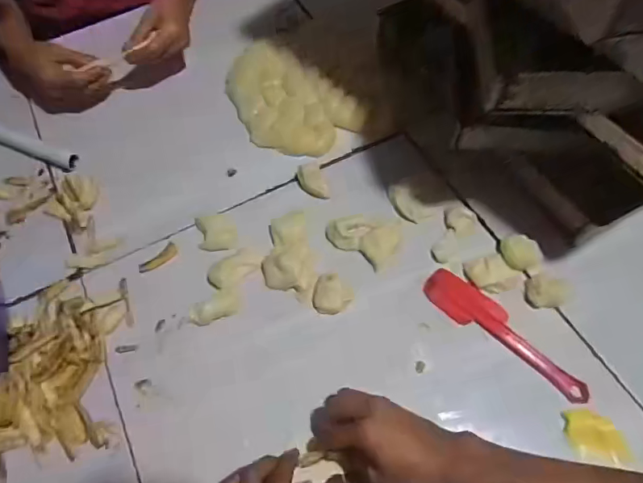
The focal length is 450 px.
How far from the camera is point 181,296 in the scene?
0.546 m

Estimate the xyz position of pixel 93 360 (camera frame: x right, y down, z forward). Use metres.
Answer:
(-0.265, 0.138, 0.505)

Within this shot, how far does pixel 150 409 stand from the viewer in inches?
19.25

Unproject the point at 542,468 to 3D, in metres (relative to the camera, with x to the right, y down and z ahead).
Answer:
(0.182, 0.187, 0.386)

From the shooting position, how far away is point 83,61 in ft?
2.214

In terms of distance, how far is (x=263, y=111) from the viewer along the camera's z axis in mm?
673

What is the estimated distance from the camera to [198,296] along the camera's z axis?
0.546m

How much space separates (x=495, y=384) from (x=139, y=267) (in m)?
0.447

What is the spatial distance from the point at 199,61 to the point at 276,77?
0.153m

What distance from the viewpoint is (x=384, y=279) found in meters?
0.564

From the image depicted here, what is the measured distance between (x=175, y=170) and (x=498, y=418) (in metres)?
0.524

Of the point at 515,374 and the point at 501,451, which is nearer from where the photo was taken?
the point at 501,451

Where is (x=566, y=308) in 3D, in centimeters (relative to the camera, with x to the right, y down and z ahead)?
(28.4, 7.8, 54.5)

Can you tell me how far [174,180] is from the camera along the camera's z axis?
2.114 feet

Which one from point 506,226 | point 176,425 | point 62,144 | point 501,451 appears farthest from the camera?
point 62,144

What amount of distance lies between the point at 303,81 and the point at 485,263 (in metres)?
0.382

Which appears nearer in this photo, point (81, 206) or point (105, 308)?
point (105, 308)

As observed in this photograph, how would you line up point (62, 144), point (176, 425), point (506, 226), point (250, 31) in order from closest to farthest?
point (176, 425) < point (506, 226) < point (62, 144) < point (250, 31)

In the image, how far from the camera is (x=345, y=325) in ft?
1.759

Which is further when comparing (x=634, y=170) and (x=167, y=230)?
(x=167, y=230)

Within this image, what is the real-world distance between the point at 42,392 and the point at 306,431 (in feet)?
0.957

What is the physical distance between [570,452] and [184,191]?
0.555 meters

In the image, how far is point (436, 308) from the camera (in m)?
0.550
